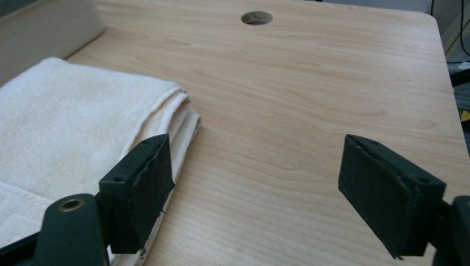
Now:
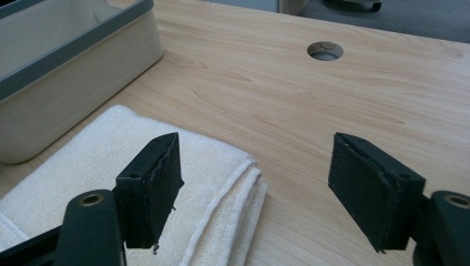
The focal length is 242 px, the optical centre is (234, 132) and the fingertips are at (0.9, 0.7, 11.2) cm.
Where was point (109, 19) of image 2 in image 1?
out of view
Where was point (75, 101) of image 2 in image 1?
[8, 67]
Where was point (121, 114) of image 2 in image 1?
[54, 62]
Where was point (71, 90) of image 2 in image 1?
[1, 54]
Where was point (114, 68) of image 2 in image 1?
[51, 36]
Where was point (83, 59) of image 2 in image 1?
[12, 21]
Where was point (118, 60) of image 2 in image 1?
[53, 28]
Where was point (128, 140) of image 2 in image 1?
[62, 81]
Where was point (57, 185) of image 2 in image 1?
out of view
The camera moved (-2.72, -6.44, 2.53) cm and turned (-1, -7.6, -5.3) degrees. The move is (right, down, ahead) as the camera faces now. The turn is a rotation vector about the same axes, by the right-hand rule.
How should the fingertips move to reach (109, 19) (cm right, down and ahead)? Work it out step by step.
Match in image 1: out of view, so can't triangulate
Estimated depth ≈ 27.1 cm
Right of the camera ≈ -14.2 cm
Down from the camera ≈ -12.8 cm
From the fingertips = (right, down, depth) - fingertips = (-14.2, -12.8, 27.1) - (0.9, 0.7, 11.2) = (-15.1, -13.5, 15.9) cm
Between the fingers? no
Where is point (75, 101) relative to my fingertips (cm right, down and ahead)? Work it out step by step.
Match in image 1: (8, 67)
Lens distortion: small
Corrected for the turn = (8, 67) rotated by (1, 7.6, 5.3) degrees = (67, 52)
Parallax in y = 52 - 101 = -49 px
Pixels from centre = 52 - 132 = -80 px
Depth = (focal length × move down - pixels from centre × move ahead) / parallax = (242 × (-6.44) - (-80) × 2.53) / (-49) = (-1558.48 - (-202.4)) / (-49) = -1356.08 / (-49) = 27.7 cm
Right of the camera = (x - centre x) × depth / focal length = (75 - 234) × 27.7 / 242 = -18.2 cm
Down from the camera = (y - centre y) × depth / focal length = (101 - 132) × 27.7 / 242 = -3.5 cm
From the fingertips = (right, down, depth) - fingertips = (-18.2, -3.5, 27.7) - (0.9, 0.7, 11.2) = (-19.1, -4.2, 16.5) cm
Between the fingers? no
